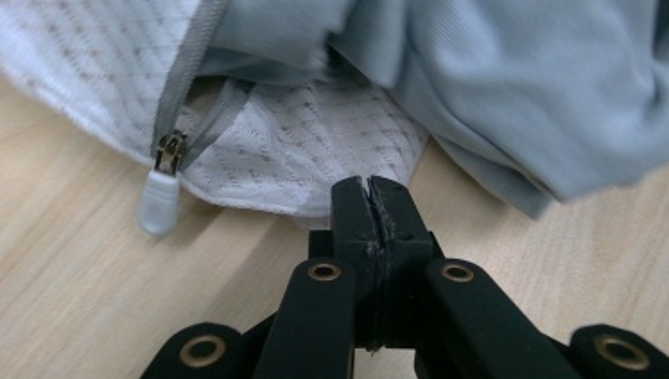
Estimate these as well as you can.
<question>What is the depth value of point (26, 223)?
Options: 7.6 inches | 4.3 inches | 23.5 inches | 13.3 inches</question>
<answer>4.3 inches</answer>
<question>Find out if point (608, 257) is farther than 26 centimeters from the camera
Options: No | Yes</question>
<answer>No</answer>
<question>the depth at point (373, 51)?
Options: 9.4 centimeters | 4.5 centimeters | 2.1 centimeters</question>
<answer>9.4 centimeters</answer>
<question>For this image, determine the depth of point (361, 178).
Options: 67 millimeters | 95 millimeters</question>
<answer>95 millimeters</answer>
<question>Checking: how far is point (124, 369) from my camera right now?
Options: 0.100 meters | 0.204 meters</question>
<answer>0.100 meters</answer>
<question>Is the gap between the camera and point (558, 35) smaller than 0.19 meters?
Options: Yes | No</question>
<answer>Yes</answer>
